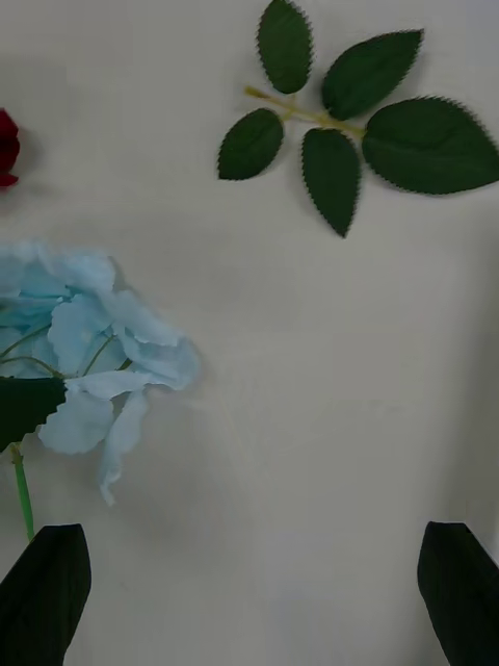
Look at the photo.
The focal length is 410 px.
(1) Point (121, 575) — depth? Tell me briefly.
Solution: Depth: 9.2 inches.
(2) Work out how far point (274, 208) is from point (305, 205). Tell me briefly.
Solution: 0.7 inches or so.
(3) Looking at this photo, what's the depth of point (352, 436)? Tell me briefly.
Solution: Somewhere near 8.4 inches.
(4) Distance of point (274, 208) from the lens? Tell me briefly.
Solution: Looks like 9.0 inches.
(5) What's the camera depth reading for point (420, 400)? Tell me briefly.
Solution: Point (420, 400) sits about 8.2 inches away.
